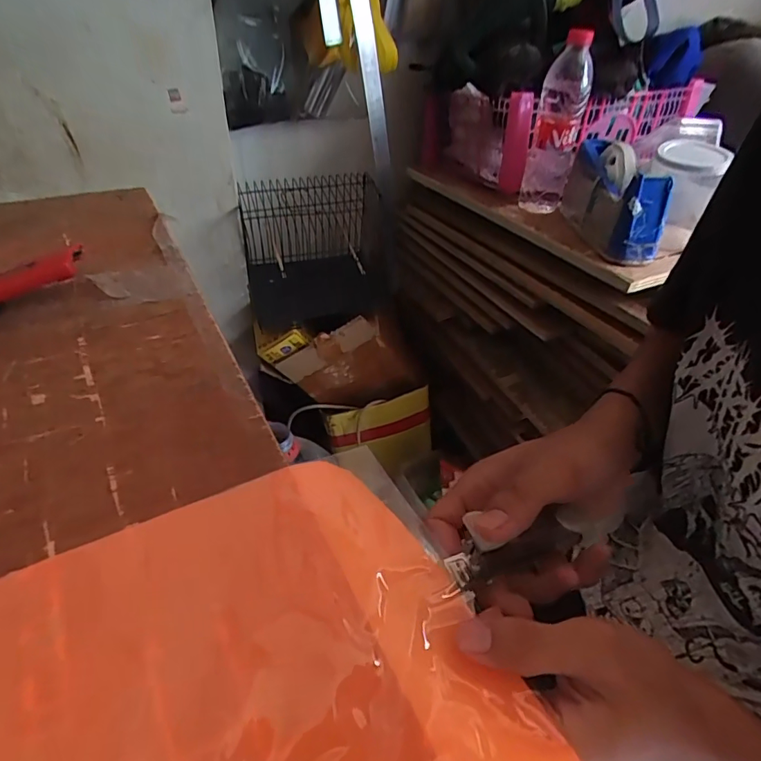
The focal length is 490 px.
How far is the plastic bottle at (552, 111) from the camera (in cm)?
68.4
